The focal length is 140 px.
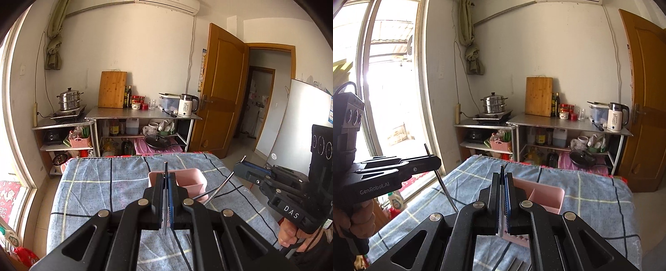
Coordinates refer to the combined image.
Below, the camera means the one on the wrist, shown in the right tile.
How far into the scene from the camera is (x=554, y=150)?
4.955 ft

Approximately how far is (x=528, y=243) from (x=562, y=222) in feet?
0.92

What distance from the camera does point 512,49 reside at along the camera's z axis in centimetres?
144.7

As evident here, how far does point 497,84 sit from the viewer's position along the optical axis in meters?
1.68

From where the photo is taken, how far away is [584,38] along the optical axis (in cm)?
102.3

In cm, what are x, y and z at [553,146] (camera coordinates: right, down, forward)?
(60.2, 11.5, 145.5)

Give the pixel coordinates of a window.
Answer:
(377, 81)

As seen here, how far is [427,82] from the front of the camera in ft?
3.80

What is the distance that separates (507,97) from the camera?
1676mm

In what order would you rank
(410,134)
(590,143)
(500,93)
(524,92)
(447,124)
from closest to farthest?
(590,143) → (447,124) → (524,92) → (500,93) → (410,134)

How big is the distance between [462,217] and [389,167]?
0.347 ft

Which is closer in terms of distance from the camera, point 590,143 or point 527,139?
point 590,143

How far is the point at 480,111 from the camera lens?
188.1 cm

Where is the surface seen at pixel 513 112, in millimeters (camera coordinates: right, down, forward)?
(169, -285, 1694)

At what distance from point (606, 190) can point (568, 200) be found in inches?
6.69

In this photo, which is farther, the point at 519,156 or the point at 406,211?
the point at 519,156

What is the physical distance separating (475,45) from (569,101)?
1.37 m

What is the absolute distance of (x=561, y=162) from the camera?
1276 millimetres
